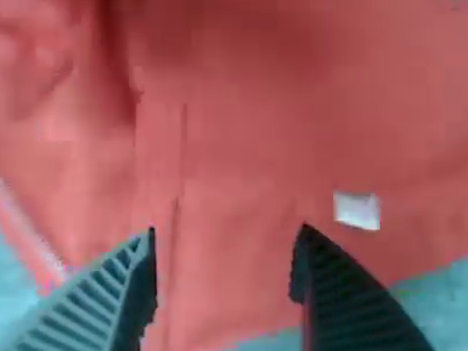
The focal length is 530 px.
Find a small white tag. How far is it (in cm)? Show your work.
Position in the image: (357, 210)
Edge pixels: (334, 209), (380, 212)
Size in pixels = sqrt((380 - 334)^2 + (212 - 209)^2) = 46 px
True size ≈ 1.7 cm
Depth = focal length * true size / size in pixels = 530 * 1.7 / 46 = 19.6 cm
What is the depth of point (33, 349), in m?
0.09
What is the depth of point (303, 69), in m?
0.17
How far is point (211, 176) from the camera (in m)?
0.18
